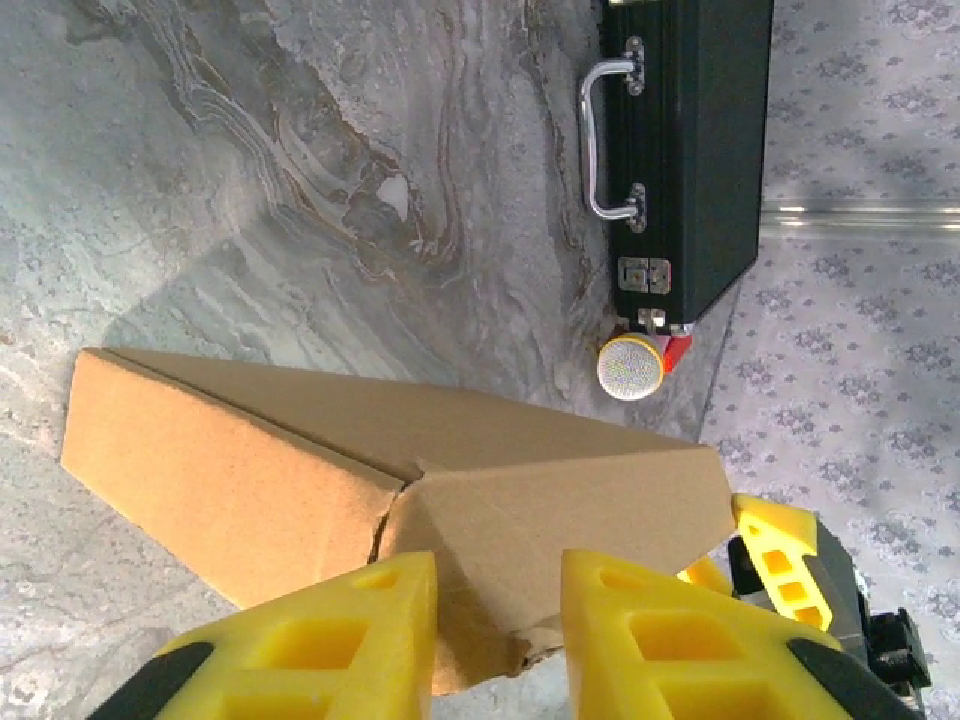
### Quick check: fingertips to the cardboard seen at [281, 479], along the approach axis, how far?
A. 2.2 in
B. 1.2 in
B

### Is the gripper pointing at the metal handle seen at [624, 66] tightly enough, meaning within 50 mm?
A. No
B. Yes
A

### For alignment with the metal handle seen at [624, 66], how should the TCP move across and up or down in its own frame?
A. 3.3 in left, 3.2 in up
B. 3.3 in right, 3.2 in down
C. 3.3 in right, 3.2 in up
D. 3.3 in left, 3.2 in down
C

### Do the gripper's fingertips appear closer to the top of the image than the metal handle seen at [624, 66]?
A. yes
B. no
B

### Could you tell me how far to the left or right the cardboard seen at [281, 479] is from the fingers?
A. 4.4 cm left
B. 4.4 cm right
A

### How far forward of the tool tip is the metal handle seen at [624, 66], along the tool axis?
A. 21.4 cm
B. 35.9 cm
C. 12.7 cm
B

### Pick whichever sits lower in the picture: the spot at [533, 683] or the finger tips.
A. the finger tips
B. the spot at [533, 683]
B

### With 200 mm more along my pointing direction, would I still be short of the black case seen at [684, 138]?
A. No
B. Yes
B

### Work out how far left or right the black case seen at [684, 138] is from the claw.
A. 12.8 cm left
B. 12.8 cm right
B

